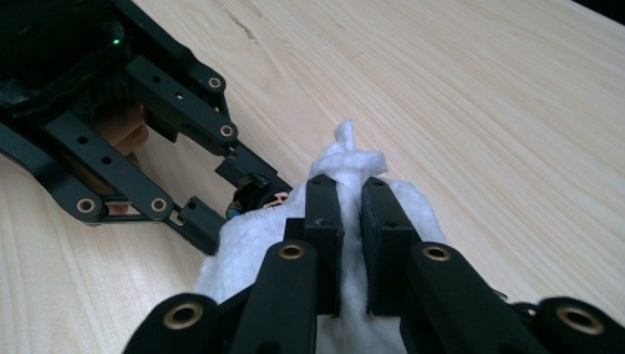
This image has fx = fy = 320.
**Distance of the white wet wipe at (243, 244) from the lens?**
9.2 cm

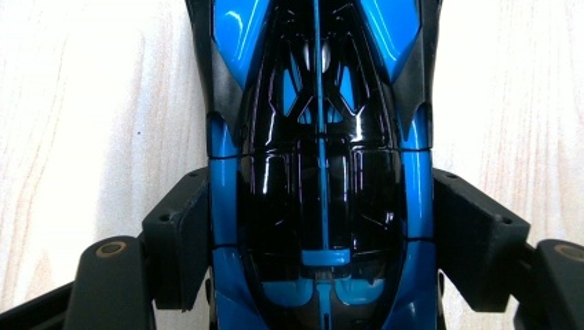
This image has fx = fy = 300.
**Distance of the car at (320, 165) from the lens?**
6.4 cm

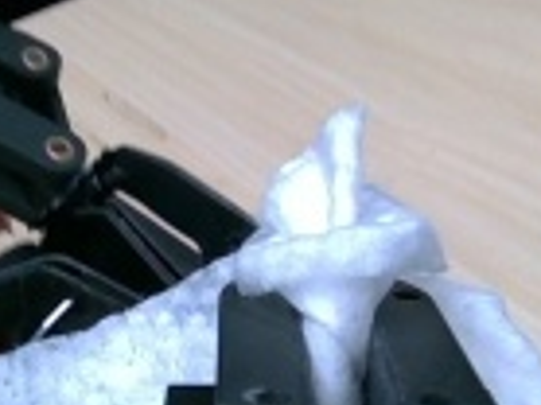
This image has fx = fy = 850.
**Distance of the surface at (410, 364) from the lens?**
8.2 cm

